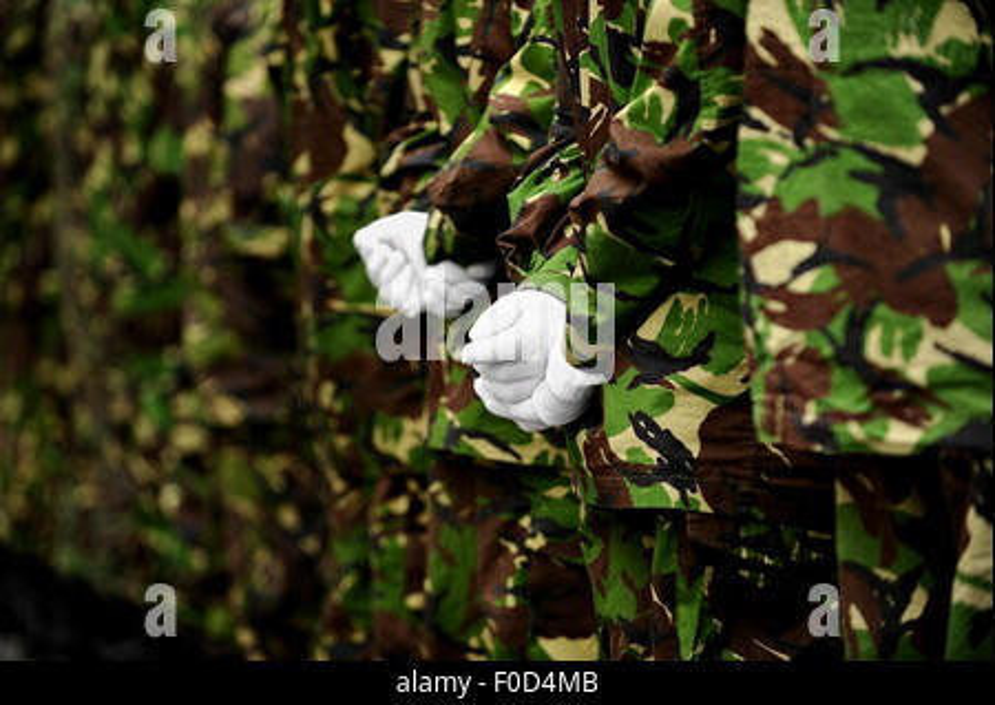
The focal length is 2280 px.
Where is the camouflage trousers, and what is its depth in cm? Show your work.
Position in the image: (704, 586)
Edge pixels: (589, 571), (830, 582)
Apparent size = √((830 − 589)² + (582 − 571)²) = 241 px
True size ≈ 17.5 cm
Distance = focal length × true size / apparent size = 2280 × 17.5 / 241 = 165.6 cm
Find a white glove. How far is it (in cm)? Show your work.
Position in the image: (527, 363)
Edge pixels: (498, 299), (558, 425)
Apparent size = √((558 − 498)² + (425 − 299)²) = 140 px
True size ≈ 10.4 cm
Distance = focal length × true size / apparent size = 2280 × 10.4 / 140 = 169.4 cm
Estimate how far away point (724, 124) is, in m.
1.53
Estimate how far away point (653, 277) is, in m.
1.62
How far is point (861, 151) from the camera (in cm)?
140.0
